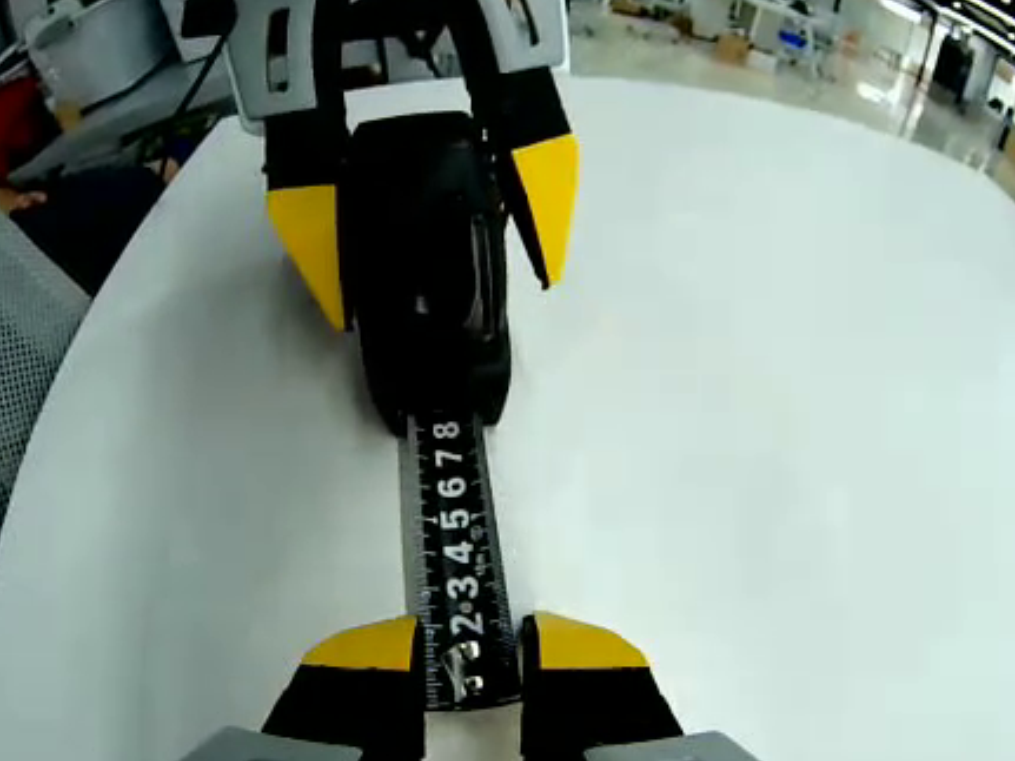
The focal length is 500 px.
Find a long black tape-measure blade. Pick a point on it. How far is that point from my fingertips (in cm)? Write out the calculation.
Where the fingertips would meet: at (491, 600), depth ~ 12.5 cm
Long black tape-measure blade: at (453, 524), depth ~ 13.3 cm
Forward = object depth - fingertip depth = 13.3 - 12.5 = 0.8 cm
Right of the fingertips ~ -1.0 cm
Down from the fingertips ~ -2.0 cm
Distance = sqrt(forward**2 + right**2 + down**2) = sqrt(0.8**2 + (-1.0)**2 + (-2.0)**2) = 2.4 cm
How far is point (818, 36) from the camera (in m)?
2.995
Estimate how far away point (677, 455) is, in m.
0.159
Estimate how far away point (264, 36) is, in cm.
11.4
